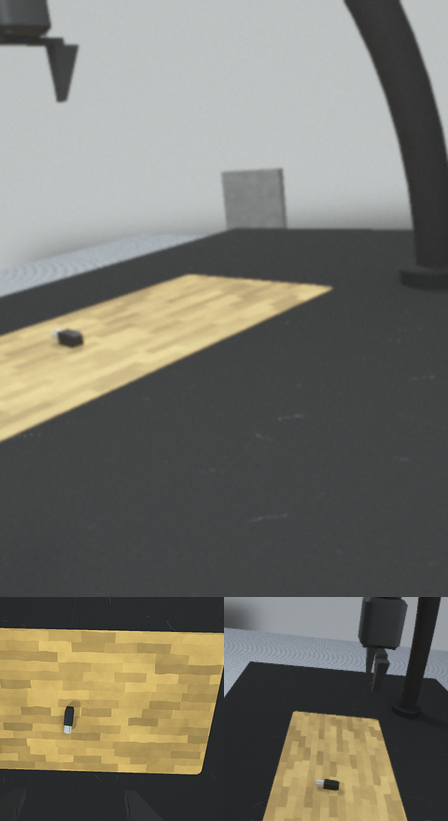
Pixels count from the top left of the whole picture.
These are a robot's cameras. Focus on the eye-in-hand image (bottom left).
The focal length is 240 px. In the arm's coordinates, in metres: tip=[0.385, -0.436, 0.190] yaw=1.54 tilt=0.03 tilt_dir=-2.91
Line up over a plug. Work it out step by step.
Plug: at (68, 719)
Where the gripper would land: (86, 695)
Error right in the image ~ -0.028 m
Error up in the image ~ -0.037 m
Image right, in the arm's axes = (cos(yaw), sin(yaw)) = (cos(1.54), sin(1.54)) = (0.031, 1.000)
Image up, in the arm's axes = (-sin(yaw), cos(yaw)) = (-1.000, 0.031)
Move = error right * image right + error up * image up = -0.028 * (0.031, 1.000) + (-0.037) * (-1.000, 0.031) = (0.036, -0.029) m
Target = tip + move = (0.385, -0.436) + (0.036, -0.029) = (0.421, -0.465) m
Distance to move = sqrt(0.036**2 + (-0.029)**2) = 0.046 m
Lined up to begin with (within 0.02 m)? 0.046 >= 0.02, so no
